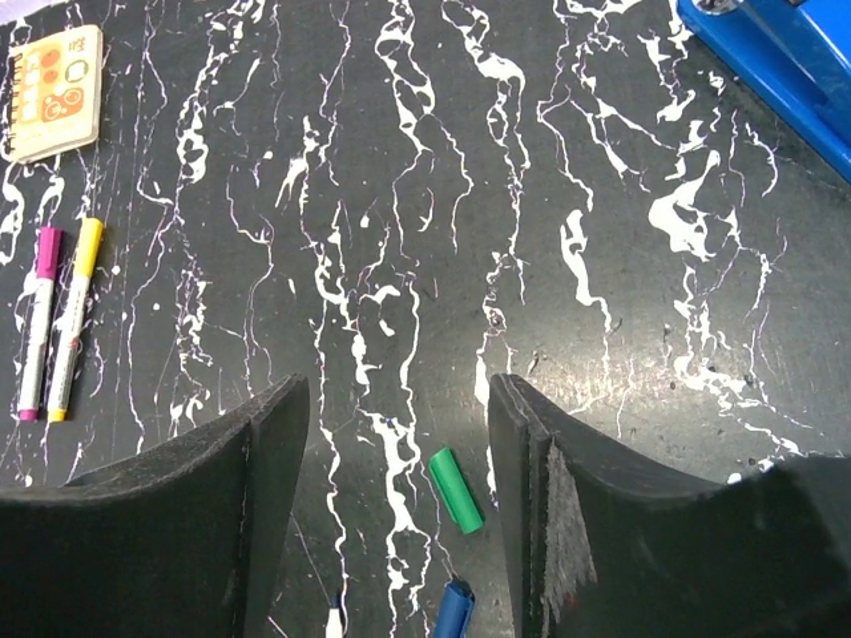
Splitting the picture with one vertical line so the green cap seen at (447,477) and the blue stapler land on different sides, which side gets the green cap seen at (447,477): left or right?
left
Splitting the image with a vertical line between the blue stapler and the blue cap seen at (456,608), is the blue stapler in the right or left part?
right
